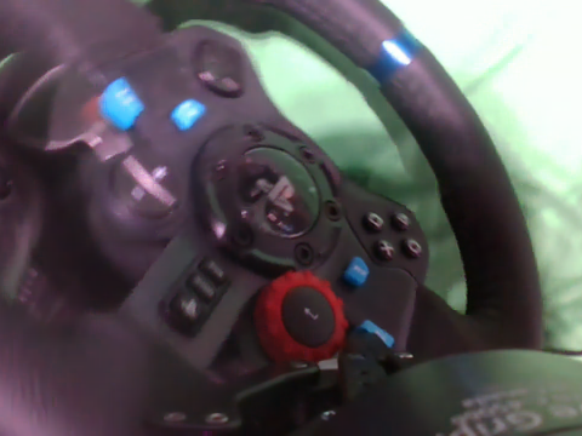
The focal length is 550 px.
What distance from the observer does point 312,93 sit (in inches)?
14.21

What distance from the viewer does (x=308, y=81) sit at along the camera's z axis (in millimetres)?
359

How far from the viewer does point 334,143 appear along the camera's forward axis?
370mm

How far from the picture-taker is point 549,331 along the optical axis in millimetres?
404

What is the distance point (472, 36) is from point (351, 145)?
99 mm

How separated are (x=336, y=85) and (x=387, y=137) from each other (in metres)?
0.048

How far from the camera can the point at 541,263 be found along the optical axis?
1.274ft

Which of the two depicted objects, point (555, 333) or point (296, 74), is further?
point (555, 333)

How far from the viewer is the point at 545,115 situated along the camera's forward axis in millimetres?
359

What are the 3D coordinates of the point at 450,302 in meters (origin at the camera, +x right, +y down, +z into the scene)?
(0.115, 0.061, 0.401)

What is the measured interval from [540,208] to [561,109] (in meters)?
0.066

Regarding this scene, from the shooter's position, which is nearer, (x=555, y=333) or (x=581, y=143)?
(x=581, y=143)

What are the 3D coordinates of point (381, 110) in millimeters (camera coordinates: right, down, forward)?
(59, -70, 363)

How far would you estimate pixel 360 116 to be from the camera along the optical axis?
0.364 metres

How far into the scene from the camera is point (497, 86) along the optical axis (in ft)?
1.164

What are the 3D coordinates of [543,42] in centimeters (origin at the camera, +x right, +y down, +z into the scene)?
(15.5, -10.8, 34.6)

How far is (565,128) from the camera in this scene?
14.23 inches

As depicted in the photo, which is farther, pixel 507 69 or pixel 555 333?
pixel 555 333

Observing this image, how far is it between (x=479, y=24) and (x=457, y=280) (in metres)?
0.170

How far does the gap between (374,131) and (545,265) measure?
0.153m

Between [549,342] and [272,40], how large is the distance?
0.954 feet
